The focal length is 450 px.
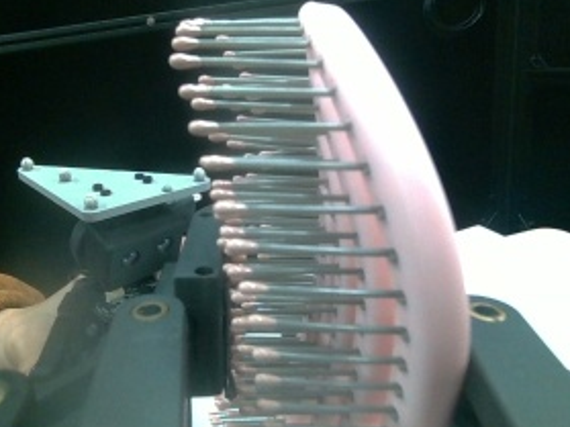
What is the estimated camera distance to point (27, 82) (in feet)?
3.414

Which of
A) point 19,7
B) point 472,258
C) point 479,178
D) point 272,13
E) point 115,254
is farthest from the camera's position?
point 479,178

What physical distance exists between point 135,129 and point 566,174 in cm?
118.5

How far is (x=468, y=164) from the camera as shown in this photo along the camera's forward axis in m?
1.525

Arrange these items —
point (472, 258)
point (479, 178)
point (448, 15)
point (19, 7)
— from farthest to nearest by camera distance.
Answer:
point (479, 178) > point (448, 15) > point (19, 7) > point (472, 258)

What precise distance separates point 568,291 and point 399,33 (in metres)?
1.124

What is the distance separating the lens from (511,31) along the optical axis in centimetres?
130.5

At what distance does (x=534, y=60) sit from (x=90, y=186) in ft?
4.680

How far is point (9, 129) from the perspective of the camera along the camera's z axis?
1057 mm

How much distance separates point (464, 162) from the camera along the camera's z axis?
1522mm

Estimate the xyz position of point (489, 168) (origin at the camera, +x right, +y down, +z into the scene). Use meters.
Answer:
(0.663, -0.147, 1.501)

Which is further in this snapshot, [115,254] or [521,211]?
[521,211]

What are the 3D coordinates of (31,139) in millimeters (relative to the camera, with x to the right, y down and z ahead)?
(-646, -188, 1079)

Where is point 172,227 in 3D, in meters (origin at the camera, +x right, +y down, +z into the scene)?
(-0.055, 0.007, 0.212)

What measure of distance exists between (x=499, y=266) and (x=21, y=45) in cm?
110.9

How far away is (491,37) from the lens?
1.403 m

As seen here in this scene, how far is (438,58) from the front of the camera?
1420 millimetres

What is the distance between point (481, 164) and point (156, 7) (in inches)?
44.40

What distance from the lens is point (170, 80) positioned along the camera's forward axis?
1.152m

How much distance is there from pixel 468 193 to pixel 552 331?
126.0 centimetres

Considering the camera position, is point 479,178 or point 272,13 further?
point 479,178

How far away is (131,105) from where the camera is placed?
44.77 inches

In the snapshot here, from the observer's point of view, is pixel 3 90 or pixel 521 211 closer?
pixel 3 90
